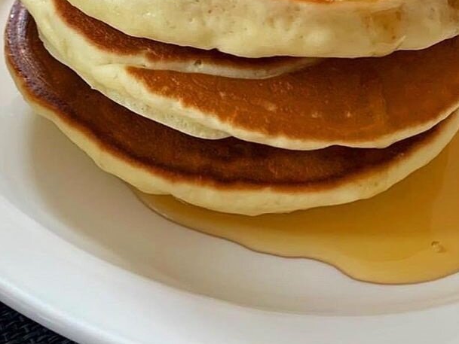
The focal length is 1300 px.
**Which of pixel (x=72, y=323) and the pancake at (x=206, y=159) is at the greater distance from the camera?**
pancake at (x=206, y=159)

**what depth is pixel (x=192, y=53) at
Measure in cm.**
29.4

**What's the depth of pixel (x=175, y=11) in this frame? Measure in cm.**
28.1

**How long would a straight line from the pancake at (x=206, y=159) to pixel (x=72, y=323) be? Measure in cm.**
6.0

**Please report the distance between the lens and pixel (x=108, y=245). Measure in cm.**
29.4

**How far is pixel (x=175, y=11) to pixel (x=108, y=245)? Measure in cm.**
5.6

